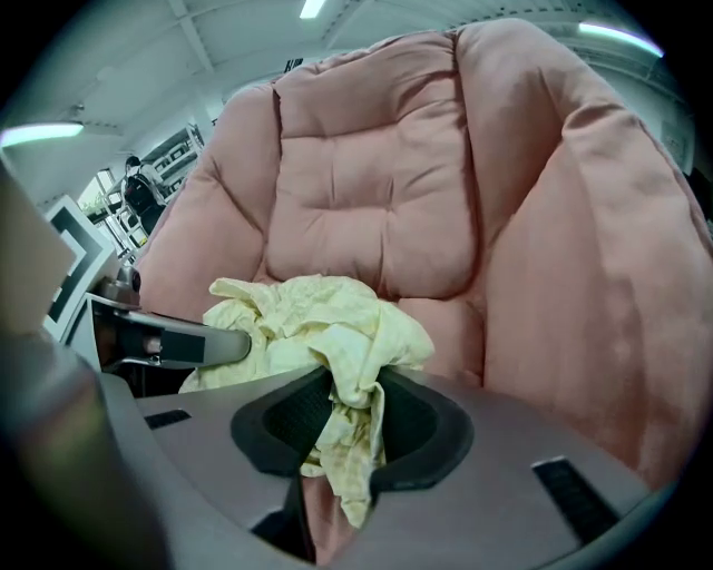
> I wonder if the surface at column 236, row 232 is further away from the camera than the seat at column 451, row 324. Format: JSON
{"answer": true}
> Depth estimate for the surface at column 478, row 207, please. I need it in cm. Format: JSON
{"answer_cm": 16.4}
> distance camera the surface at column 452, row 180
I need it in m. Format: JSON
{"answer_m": 0.169}
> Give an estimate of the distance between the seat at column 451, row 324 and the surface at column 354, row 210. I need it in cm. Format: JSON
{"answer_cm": 21.3}
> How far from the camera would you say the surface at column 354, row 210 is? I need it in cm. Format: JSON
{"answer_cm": 25.9}
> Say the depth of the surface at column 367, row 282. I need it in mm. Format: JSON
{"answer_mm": 253}
